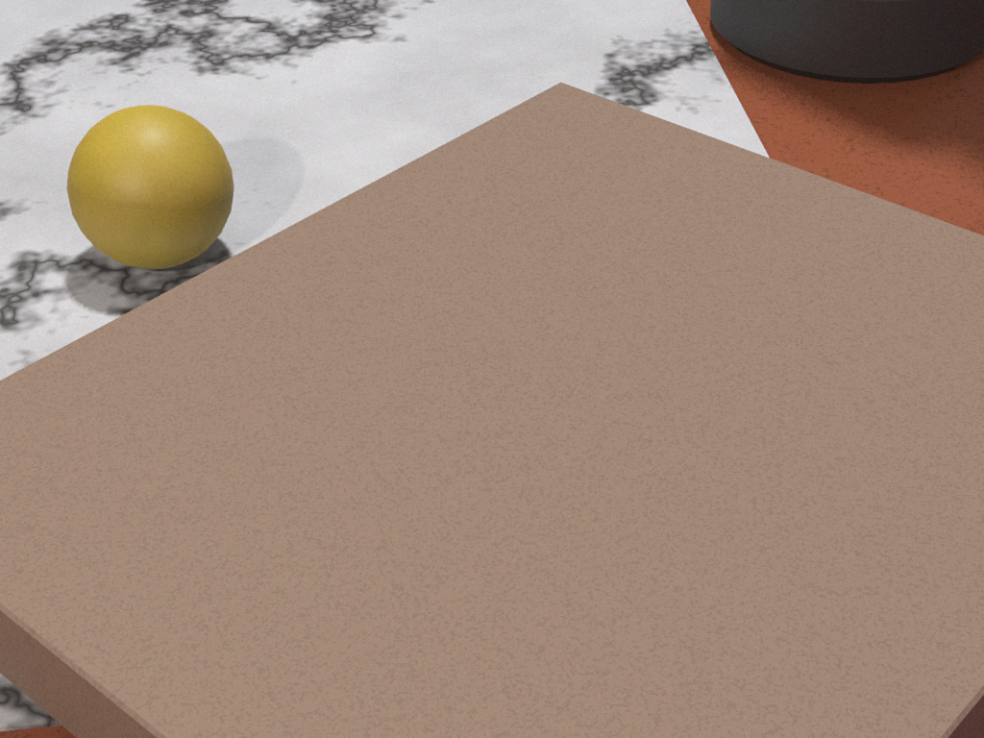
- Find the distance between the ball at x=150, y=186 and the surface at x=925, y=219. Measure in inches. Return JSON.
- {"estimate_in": 7.9}
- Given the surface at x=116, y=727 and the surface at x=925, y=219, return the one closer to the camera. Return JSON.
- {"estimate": "surface at x=116, y=727"}
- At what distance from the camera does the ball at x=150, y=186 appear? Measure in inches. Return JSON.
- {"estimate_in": 15.9}
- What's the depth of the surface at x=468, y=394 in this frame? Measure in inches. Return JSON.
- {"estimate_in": 13.5}
